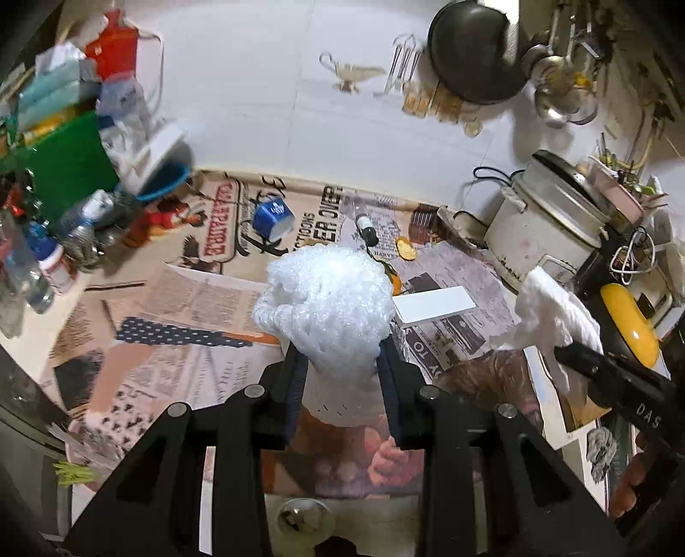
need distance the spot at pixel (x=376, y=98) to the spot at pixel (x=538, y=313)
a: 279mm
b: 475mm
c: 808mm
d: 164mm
b
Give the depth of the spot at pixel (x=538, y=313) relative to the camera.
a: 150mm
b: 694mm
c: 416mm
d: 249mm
a
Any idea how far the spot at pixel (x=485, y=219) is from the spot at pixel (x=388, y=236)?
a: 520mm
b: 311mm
b
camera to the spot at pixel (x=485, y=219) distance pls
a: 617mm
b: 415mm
a
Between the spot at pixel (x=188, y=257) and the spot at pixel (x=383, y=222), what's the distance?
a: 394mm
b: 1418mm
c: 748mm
a
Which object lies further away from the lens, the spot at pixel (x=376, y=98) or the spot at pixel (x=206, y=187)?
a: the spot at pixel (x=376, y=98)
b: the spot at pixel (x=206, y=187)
b
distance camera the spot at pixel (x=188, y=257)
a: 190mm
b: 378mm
b
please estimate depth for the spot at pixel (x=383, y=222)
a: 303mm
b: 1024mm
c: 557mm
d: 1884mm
c
